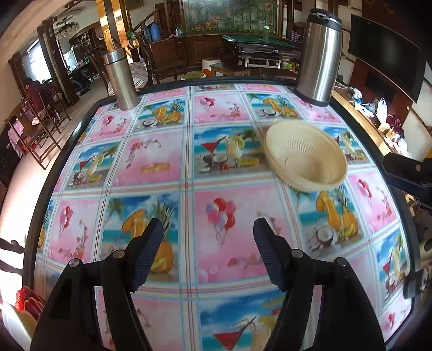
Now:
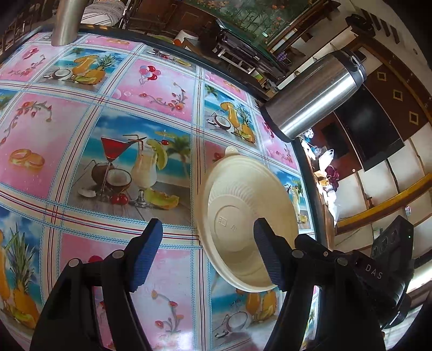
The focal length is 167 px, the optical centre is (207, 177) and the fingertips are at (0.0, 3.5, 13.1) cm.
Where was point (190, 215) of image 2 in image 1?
[268, 165]
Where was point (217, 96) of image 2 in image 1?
[258, 97]
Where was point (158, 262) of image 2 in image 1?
[256, 194]
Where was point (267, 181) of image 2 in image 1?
[306, 130]
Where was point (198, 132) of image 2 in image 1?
[256, 123]
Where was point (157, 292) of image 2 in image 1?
[260, 212]
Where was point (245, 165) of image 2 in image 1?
[286, 126]
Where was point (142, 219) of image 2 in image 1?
[241, 172]
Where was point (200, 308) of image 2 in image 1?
[292, 221]
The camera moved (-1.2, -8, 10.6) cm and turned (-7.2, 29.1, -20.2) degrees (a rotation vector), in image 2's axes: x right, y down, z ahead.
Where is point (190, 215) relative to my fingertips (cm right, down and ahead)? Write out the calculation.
In image 1: (268, 165)
Lens distortion: small
Without the rotation = (268, 165) rotated by (7.2, -29.1, 20.2) degrees = (186, 151)
Disparity in y = 151 - 215 = -64 px
Pixels from centre = 151 - 177 = -26 px
Depth = (focal length * move down - pixels from centre * move ahead) / disparity = (167 * (-8) - (-26) * 10.6) / (-64) = (-1336 - (-275.6)) / (-64) = -1060.4 / (-64) = 16.6 cm
Right of the camera = (x - centre x) * depth / focal length = (190 - 207) * 16.6 / 167 = -1.7 cm
Down from the camera = (y - centre y) * depth / focal length = (215 - 177) * 16.6 / 167 = 3.8 cm
Offset = (right, down, depth) - fingertips = (-1.7, 3.8, 16.6) - (0.0, 3.5, 13.1) = (-1.7, 0.3, 3.5) cm
Between the fingers? no
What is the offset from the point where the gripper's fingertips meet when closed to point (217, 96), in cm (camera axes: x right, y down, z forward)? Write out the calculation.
In image 1: (258, 97)
Lens distortion: too large to triangulate
Estimated depth: about 30.4 cm
Right of the camera: about 2.1 cm
Down from the camera: about -16.1 cm
Offset = (right, down, depth) - fingertips = (2.1, -16.1, 30.4) - (0.0, 3.5, 13.1) = (2.1, -19.6, 17.3) cm
Between the fingers? no
